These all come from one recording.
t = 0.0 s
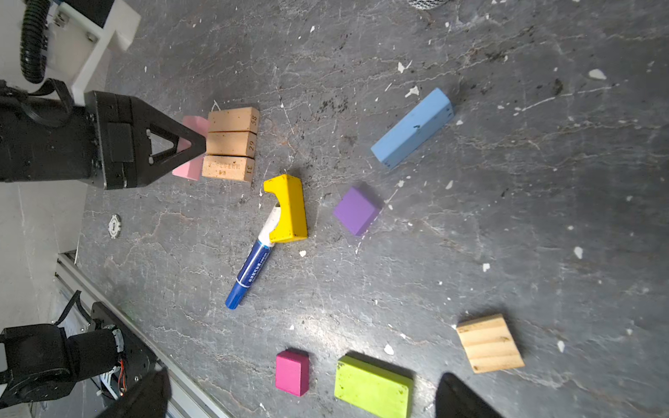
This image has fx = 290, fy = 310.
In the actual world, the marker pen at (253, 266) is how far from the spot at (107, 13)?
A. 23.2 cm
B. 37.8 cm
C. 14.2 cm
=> A. 23.2 cm
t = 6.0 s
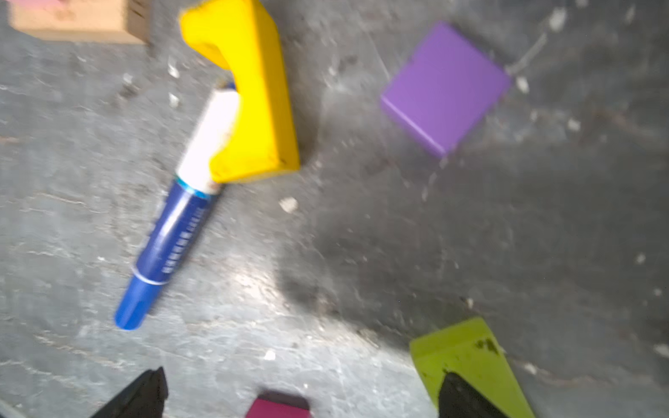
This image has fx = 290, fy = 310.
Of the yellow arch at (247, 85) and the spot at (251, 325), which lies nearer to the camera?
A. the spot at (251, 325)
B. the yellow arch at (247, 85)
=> B. the yellow arch at (247, 85)
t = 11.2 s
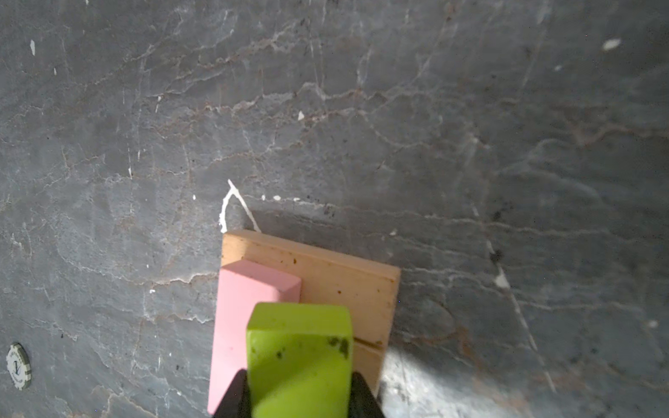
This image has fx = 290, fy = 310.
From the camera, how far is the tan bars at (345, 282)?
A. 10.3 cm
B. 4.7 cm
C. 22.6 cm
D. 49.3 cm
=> A. 10.3 cm
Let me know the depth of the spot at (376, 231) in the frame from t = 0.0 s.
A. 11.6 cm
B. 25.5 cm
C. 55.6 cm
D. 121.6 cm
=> B. 25.5 cm
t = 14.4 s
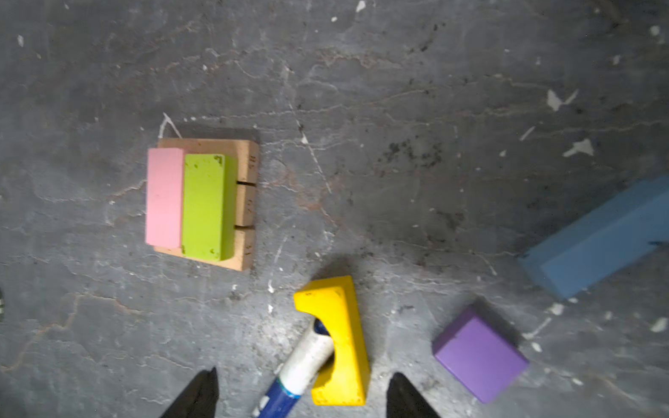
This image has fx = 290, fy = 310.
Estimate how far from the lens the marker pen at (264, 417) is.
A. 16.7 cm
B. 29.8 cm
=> A. 16.7 cm
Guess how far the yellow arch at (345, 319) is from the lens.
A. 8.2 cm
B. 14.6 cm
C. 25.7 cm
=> B. 14.6 cm
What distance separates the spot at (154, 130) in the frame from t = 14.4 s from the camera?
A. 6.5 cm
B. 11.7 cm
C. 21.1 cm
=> C. 21.1 cm
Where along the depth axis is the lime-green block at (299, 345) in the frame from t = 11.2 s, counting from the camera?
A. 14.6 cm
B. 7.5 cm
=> B. 7.5 cm
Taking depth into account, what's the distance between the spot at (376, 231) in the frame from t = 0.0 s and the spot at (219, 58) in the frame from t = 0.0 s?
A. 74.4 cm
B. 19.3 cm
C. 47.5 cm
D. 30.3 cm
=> D. 30.3 cm
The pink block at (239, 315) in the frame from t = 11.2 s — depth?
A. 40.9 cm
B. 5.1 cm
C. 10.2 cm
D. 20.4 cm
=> C. 10.2 cm
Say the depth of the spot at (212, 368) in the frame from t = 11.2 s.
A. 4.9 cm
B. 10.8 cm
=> B. 10.8 cm
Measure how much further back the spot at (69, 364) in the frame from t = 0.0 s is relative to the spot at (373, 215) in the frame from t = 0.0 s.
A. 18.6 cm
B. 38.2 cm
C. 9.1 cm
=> C. 9.1 cm
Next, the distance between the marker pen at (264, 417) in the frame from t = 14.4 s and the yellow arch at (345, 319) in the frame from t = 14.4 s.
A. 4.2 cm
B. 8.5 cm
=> B. 8.5 cm
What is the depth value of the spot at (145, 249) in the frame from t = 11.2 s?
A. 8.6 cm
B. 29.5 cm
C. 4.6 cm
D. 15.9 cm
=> D. 15.9 cm
